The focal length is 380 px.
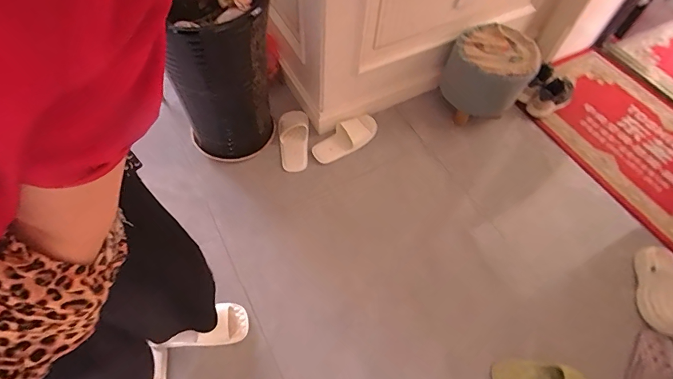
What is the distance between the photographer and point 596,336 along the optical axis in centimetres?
110.6

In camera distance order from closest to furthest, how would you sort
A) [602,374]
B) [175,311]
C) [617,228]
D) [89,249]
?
[89,249] → [175,311] → [602,374] → [617,228]

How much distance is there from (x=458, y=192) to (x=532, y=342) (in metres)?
0.523

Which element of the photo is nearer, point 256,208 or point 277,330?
point 277,330

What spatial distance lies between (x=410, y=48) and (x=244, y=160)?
701 millimetres

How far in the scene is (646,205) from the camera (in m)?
1.305

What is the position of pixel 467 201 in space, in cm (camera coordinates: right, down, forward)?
(46.4, 4.3, 135.7)

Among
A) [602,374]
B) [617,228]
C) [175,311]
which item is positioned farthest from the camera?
[617,228]

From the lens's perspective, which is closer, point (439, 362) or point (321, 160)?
point (439, 362)

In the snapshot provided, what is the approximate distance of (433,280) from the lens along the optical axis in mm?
1208

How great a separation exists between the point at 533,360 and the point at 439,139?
795 mm

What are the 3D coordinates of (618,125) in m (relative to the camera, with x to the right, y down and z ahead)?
(1.119, -0.256, 1.525)

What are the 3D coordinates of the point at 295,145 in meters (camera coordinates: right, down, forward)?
(-0.152, -0.162, 1.404)

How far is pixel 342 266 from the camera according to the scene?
121.1cm

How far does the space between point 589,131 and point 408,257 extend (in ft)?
3.162

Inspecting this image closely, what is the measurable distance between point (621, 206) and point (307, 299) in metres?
1.141

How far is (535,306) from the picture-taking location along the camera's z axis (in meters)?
1.167

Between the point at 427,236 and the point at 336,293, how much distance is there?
36.9cm

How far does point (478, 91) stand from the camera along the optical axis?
4.526 ft

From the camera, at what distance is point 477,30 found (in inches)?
53.71

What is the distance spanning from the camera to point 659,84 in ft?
5.624

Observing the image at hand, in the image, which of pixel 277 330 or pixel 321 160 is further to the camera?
pixel 321 160

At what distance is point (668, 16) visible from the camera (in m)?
2.080
